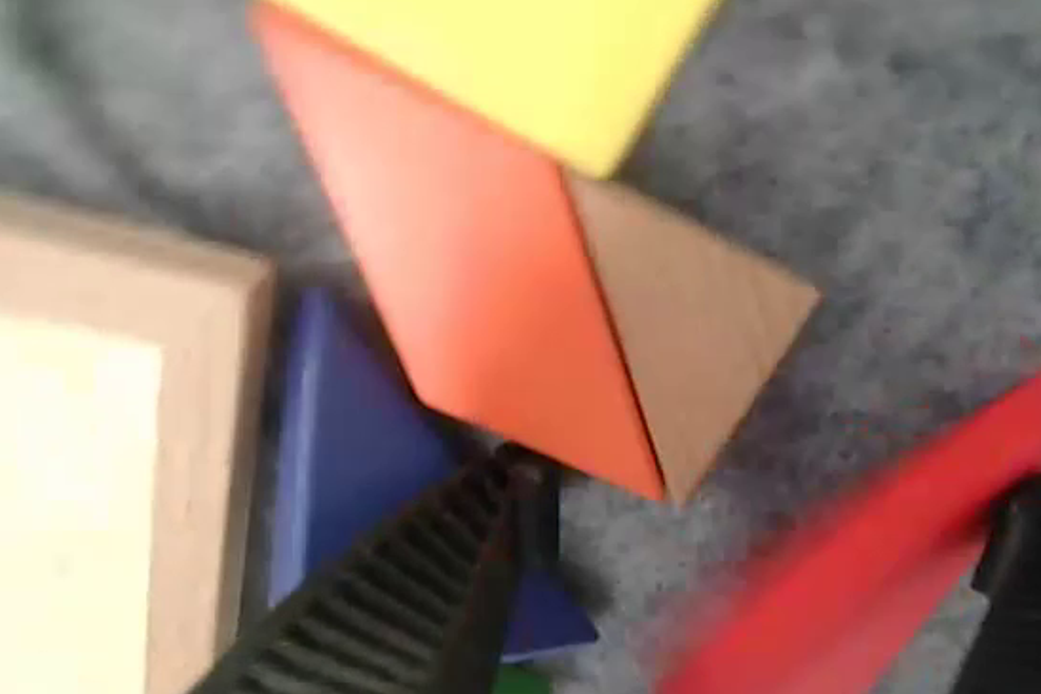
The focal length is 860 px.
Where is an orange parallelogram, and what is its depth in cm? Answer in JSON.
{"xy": [473, 308], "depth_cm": 10.6}
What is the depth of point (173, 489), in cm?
11.6
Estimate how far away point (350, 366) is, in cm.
10.9
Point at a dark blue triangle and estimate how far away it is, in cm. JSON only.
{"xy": [350, 453], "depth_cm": 11.0}
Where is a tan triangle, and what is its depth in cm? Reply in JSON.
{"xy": [690, 337], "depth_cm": 10.8}
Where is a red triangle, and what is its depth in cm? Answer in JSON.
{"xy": [870, 554], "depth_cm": 10.8}
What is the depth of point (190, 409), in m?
0.109
